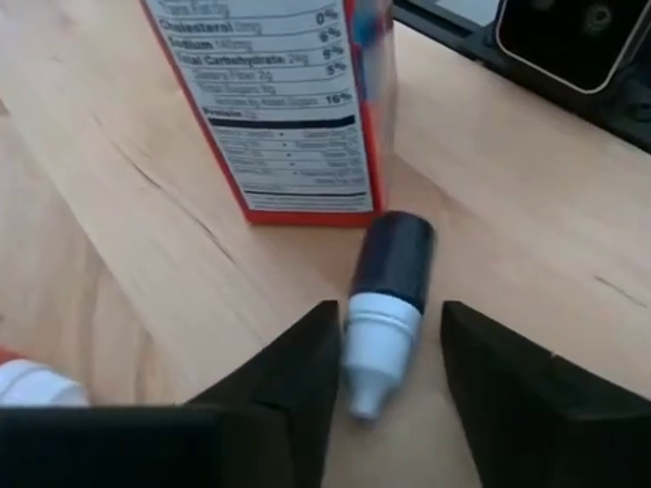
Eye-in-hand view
**The red cereal box at (x=275, y=110) — depth?**
8.6 centimetres

**Point (x=335, y=296) — depth?**
11.0 centimetres

**The small tube at (x=387, y=305) — depth?**
9.1 centimetres

**The white cap at (x=376, y=344) — depth?**
8.8 centimetres

**Point (x=102, y=187) — depth?**
14.6 centimetres

**Point (x=280, y=298) — depth?**
11.3 centimetres

**Point (x=639, y=155) — depth?**
12.5 centimetres

